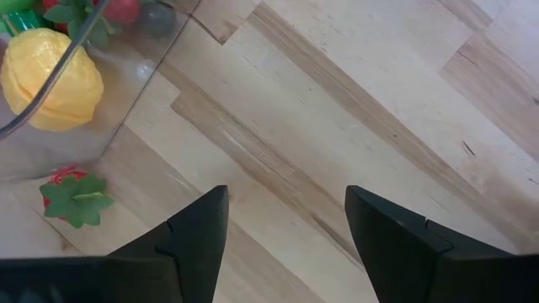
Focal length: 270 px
- Determine if the end effector, advanced 3 centimeters along its pointing direction, would still be short of the yellow fruit. Reply YES or NO.
- YES
- The yellow fruit sits on which side of the fingers, left or right?
- Should be left.
- Figure out if the end effector must move up or down in its own image frame to point at the yellow fruit.
- Direction: up.
